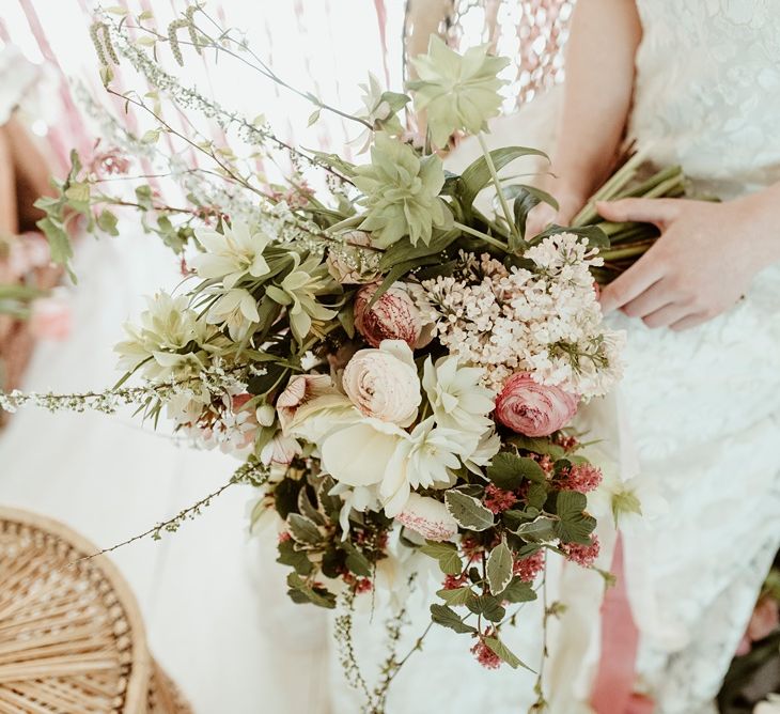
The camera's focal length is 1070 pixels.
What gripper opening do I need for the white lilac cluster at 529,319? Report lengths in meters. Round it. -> 0.12
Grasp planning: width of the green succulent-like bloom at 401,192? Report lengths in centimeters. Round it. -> 8
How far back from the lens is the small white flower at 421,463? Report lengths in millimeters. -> 768
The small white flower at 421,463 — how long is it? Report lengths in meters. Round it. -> 0.07
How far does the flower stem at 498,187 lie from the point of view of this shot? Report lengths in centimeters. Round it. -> 77
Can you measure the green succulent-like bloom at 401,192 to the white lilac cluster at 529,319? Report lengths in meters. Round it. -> 0.13
